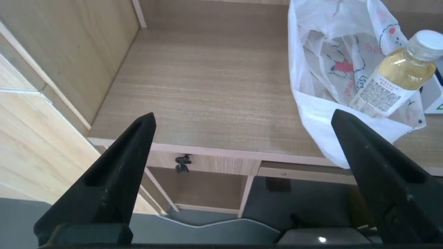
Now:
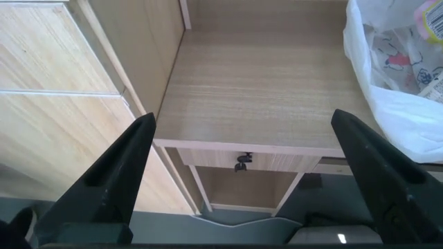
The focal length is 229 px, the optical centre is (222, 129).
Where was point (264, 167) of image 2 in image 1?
[209, 169]
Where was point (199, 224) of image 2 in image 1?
[166, 224]
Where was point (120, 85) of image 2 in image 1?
[39, 82]
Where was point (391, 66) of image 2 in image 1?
[336, 73]
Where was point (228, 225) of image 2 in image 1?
[193, 225]
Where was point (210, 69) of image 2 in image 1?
[157, 69]
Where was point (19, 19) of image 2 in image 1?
out of view
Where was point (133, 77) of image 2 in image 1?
[55, 74]
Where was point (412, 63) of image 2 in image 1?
[354, 70]
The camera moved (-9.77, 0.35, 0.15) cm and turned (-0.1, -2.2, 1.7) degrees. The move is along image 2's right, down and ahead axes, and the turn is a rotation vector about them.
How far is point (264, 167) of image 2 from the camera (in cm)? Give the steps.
Match in image 1: (209, 169)
Lens distortion: small
With the camera's turn undone = (209, 169) rotated by (0.1, 2.2, -1.7) degrees = (219, 169)
Disparity in x = 219 - 264 = -45 px
Pixels from centre = 219 - 222 = -3 px
Depth = (focal length * move right - pixels from centre * move ahead) / disparity = (229 * (-9.77) - (-3) * 0.15) / (-45) = (-2237.33 - (-0.45)) / (-45) = -2236.88 / (-45) = 49.7 cm
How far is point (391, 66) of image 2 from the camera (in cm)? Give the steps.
Match in image 1: (336, 73)
Lens distortion: small
With the camera's turn undone = (336, 73) rotated by (0.1, 2.2, -1.7) degrees = (345, 68)
Disparity in x = 345 - 391 = -46 px
Pixels from centre = 345 - 222 = 123 px
Depth = (focal length * move right - pixels from centre * move ahead) / disparity = (229 * (-9.77) - 123 * 0.15) / (-46) = (-2237.33 - 18.45) / (-46) = -2255.78 / (-46) = 49.0 cm
